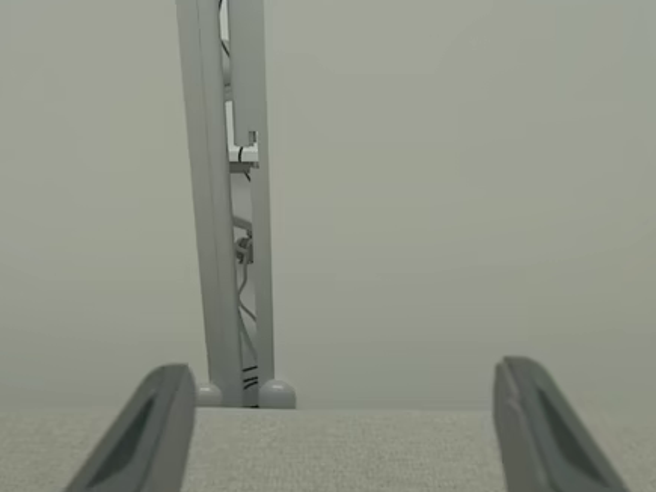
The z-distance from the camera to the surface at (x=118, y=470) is 8.4 cm.
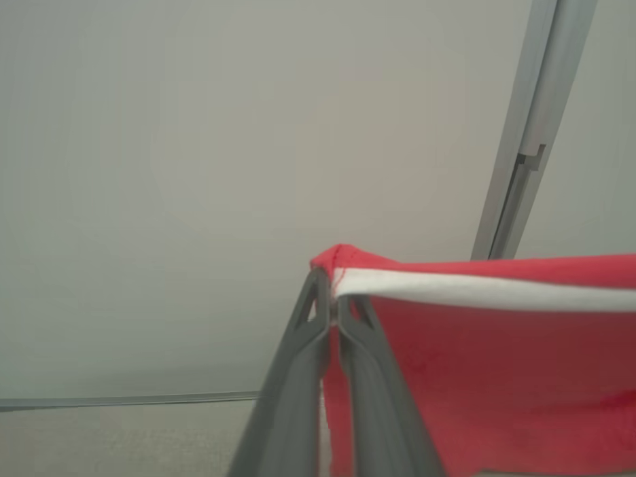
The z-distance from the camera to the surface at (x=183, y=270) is 44.0 cm.
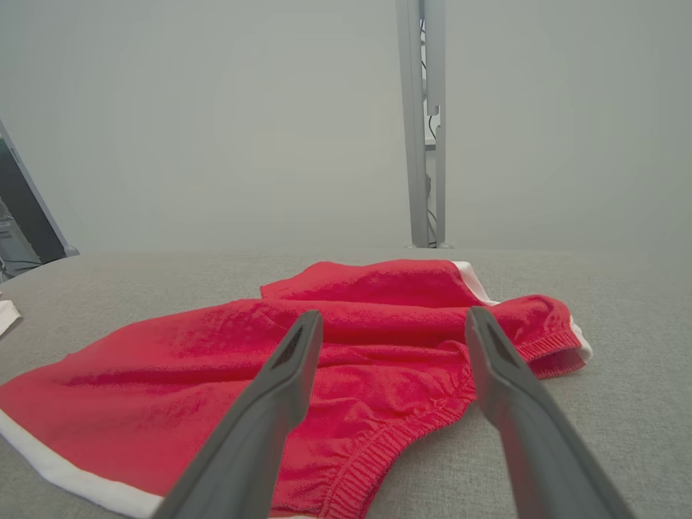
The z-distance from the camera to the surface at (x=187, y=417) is 22.4 cm.
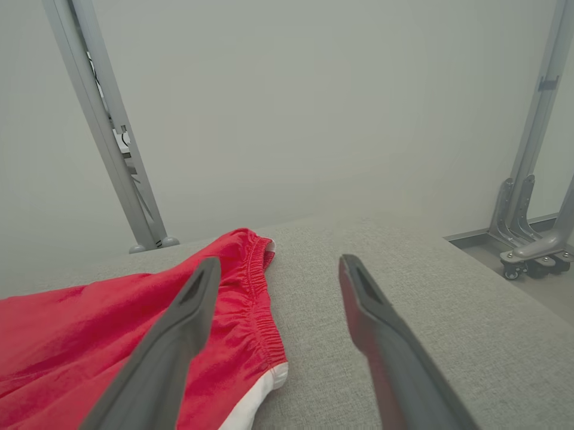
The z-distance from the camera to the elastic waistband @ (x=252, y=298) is 24.9 cm.
